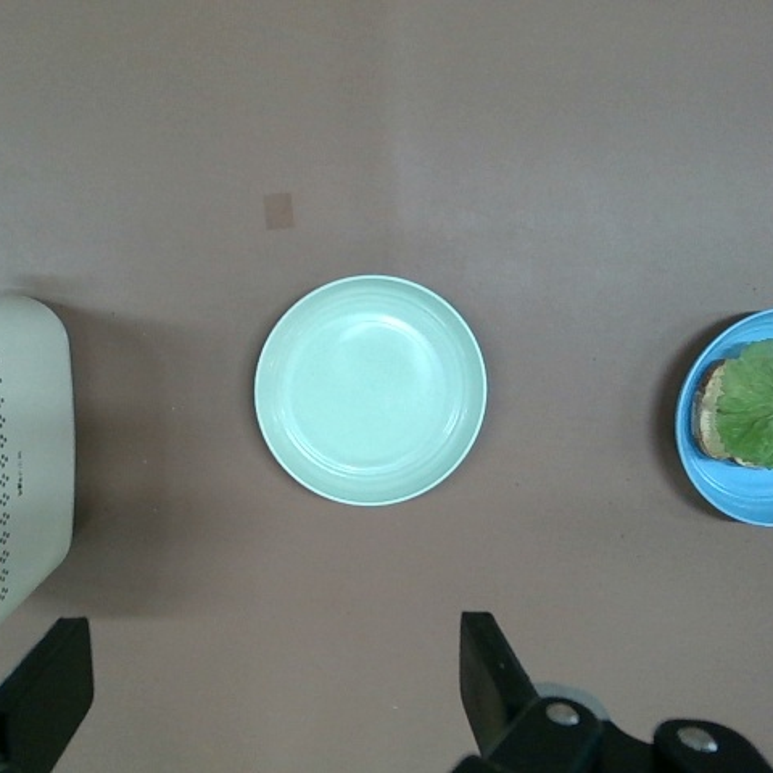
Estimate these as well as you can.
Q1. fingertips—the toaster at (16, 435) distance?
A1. roughly 33.1 centimetres

